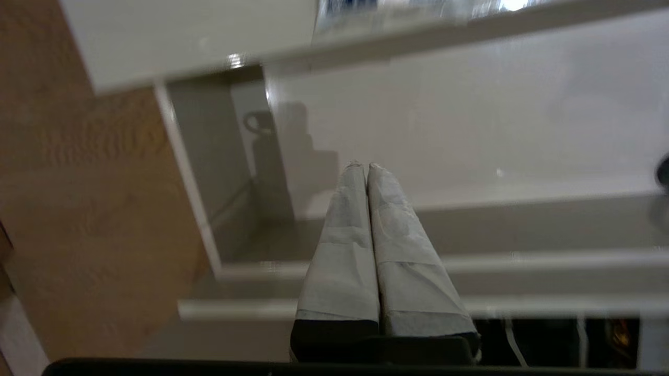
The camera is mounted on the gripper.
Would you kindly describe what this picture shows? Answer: A dim, tilted view shows two pale, tape-wrapped gripper fingers in front of a white drawer-like compartment with shadows inside, beside a brown wood-look surface.
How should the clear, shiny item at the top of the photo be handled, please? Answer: Gently, with a light grip.
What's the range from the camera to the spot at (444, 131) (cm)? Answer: Around 49.9 cm.
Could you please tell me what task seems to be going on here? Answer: A gripper seems to be reaching towards an open, white drawer-like compartment, though its exact goal isn't clear.
